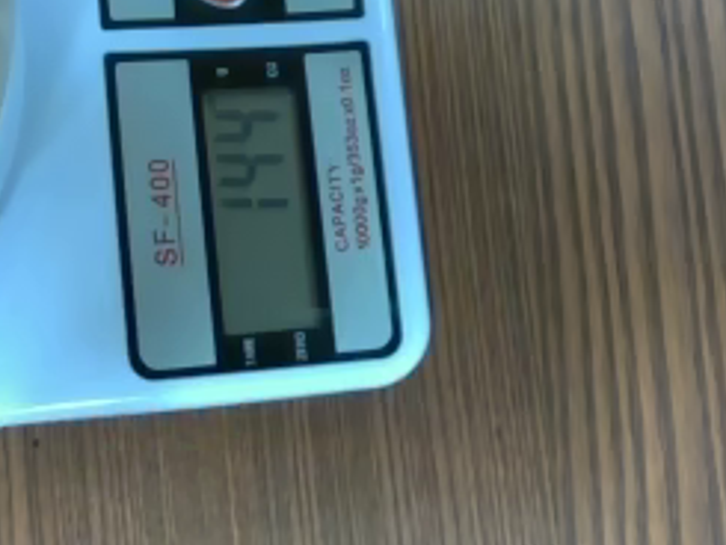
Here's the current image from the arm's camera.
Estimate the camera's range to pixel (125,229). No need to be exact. It's 20 cm away.
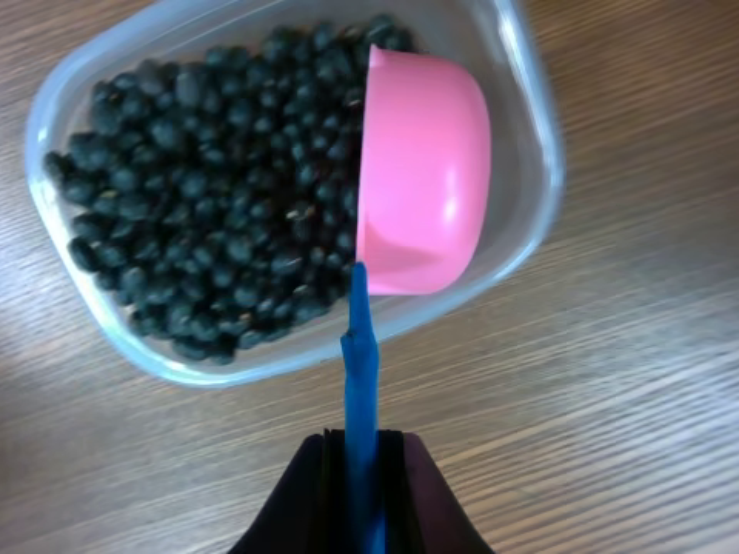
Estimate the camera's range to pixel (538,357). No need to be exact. It's 25 cm away.
